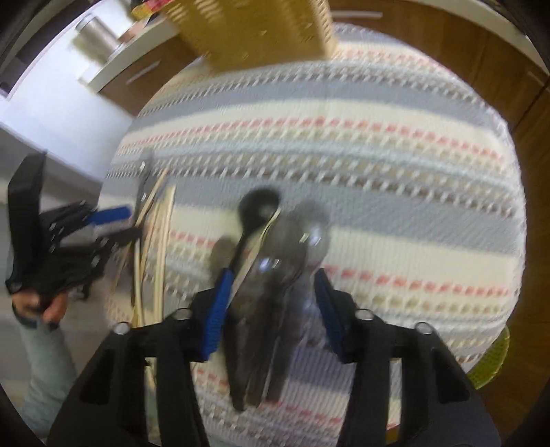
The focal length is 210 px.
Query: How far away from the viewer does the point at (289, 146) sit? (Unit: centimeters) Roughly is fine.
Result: Around 18 cm.
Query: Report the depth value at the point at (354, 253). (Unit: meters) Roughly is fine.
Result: Somewhere near 0.14 m.
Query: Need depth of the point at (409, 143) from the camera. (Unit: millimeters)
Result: Looks like 142 mm.
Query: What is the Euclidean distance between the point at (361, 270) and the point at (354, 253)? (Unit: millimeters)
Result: Straight line: 13 mm.
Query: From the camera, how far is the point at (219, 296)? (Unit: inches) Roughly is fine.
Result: 4 in from the camera.
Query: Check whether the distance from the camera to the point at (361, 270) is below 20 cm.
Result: Yes.
